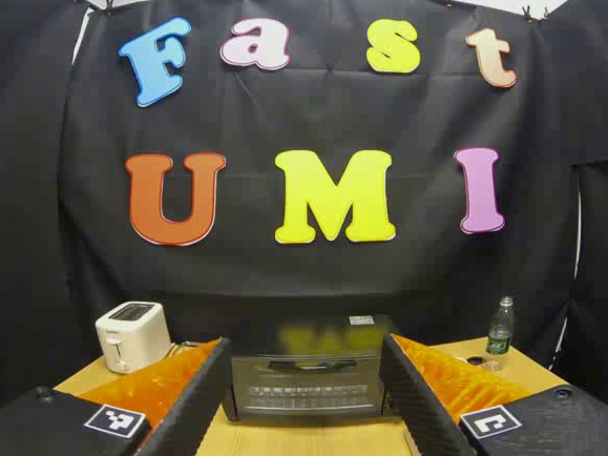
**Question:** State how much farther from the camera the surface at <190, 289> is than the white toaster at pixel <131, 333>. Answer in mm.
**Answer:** 293 mm.

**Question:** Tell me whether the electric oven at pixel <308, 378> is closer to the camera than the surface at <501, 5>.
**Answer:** Yes.

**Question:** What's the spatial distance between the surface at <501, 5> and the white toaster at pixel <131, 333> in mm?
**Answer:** 1795 mm.

